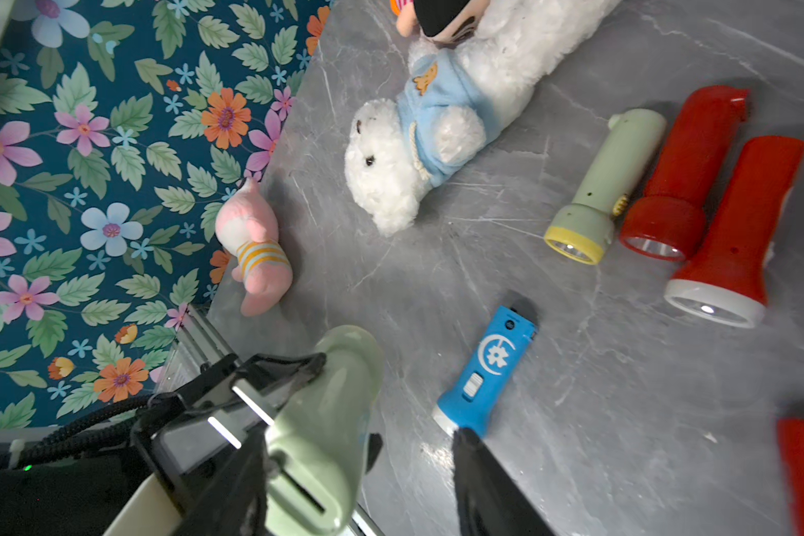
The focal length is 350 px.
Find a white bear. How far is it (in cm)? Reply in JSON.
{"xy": [415, 136], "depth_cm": 34.8}
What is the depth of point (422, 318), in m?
0.386
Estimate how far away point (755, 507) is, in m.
0.216
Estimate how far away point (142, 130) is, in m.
0.554
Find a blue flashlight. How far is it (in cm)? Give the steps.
Position in the image: (464, 408)
Opposite edges: (456, 429), (514, 311)
Size in pixels = √((514 - 456)² + (429 - 311)²) = 131 px
True size ≈ 10.7 cm
Depth = focal length × true size / size in pixels = 350 × 10.7 / 131 = 28.6 cm
